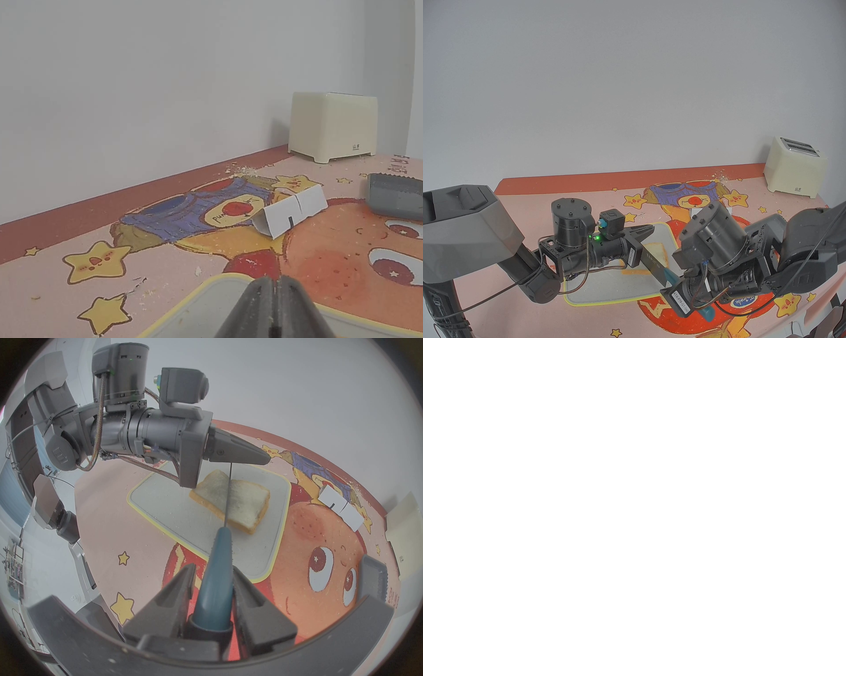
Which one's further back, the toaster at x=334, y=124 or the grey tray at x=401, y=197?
toaster
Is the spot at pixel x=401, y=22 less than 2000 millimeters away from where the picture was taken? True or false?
True
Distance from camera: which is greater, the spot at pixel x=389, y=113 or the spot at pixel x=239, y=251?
spot at pixel x=389, y=113
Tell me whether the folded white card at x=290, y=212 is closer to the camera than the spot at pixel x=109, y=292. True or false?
False
